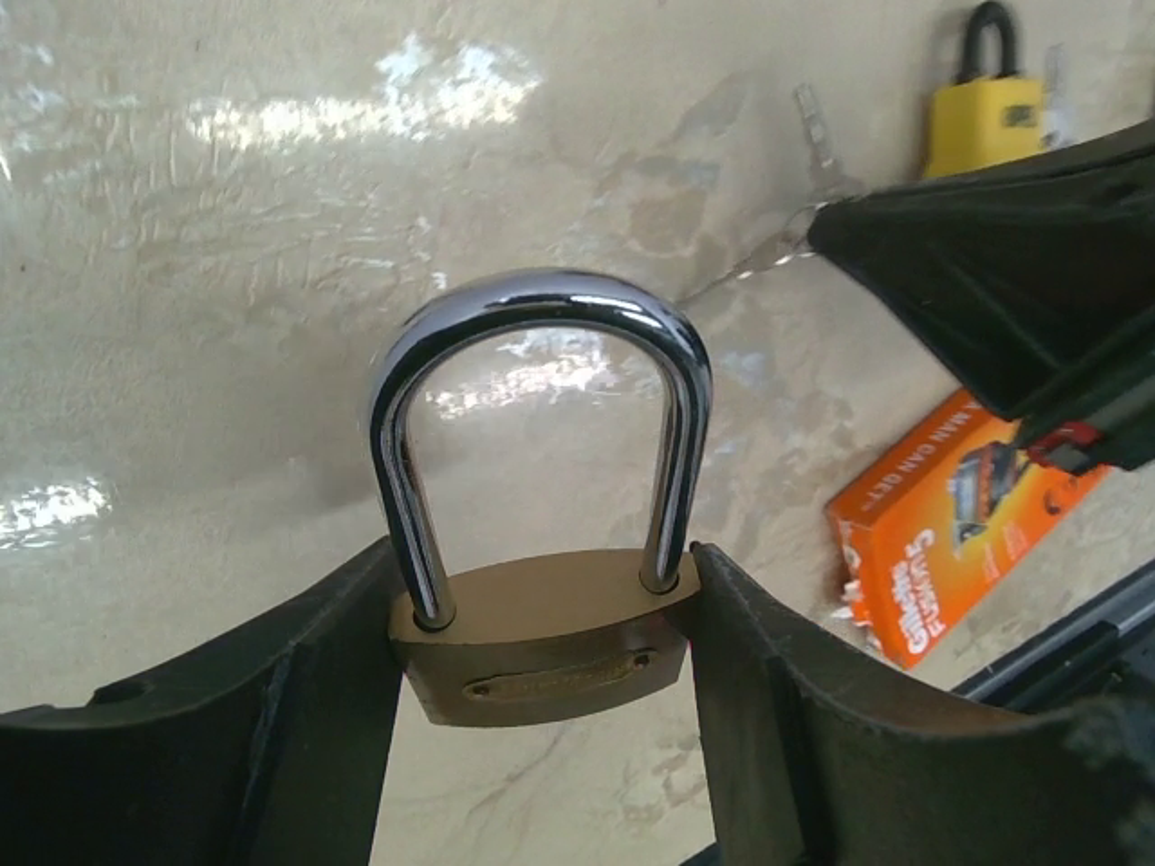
[request] What's the spatial distance between the orange box at pixel (944, 515) and the silver shackle at pixel (527, 298) (cm)? Leave out the unit.
[reply] 29.8
[request] Can the hand, opened 9 centimetres, get around the padlock at pixel (560, 635)?
[reply] Yes.
[request] Which one is more distant from the lens: the orange box or the silver shackle?
[reply] orange box
